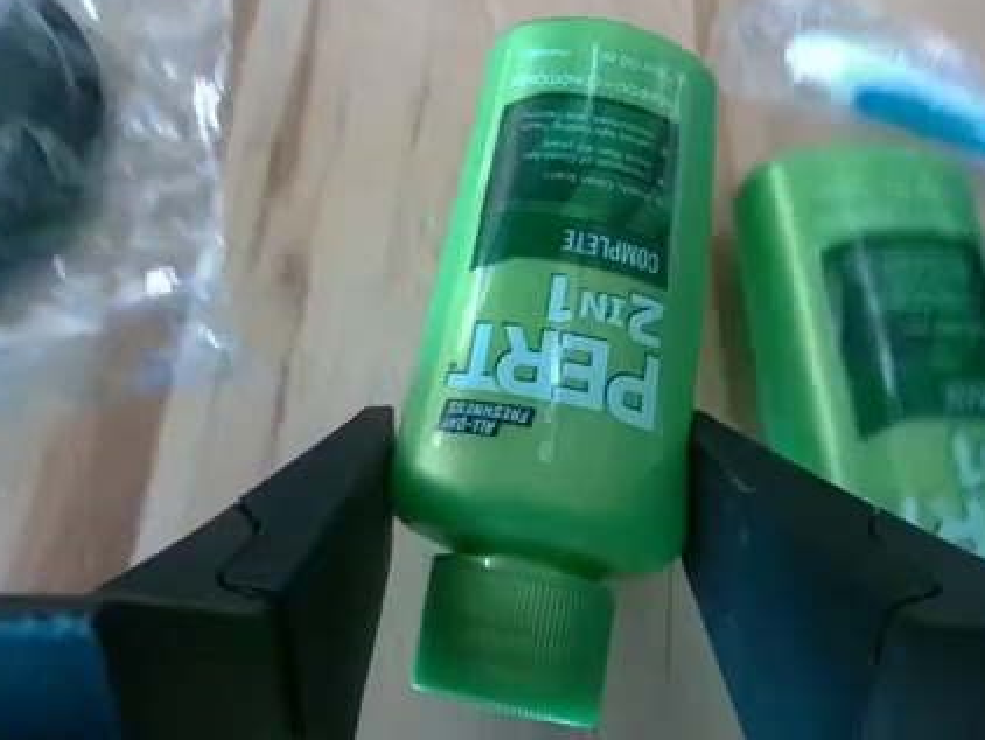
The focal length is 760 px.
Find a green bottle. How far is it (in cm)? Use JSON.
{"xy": [547, 402], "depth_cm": 9.5}
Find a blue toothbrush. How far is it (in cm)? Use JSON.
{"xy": [895, 94], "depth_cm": 14.7}
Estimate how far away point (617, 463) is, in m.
0.093
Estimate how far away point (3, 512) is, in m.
0.108
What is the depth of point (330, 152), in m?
0.136
